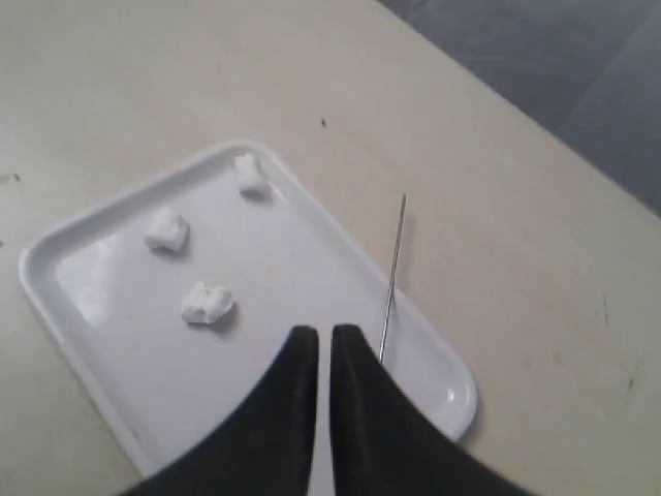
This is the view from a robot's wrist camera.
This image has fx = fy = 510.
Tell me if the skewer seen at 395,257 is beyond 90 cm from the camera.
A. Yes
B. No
B. No
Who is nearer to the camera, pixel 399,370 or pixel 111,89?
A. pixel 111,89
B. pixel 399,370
B. pixel 399,370
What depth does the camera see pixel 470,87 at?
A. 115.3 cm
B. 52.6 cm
B. 52.6 cm
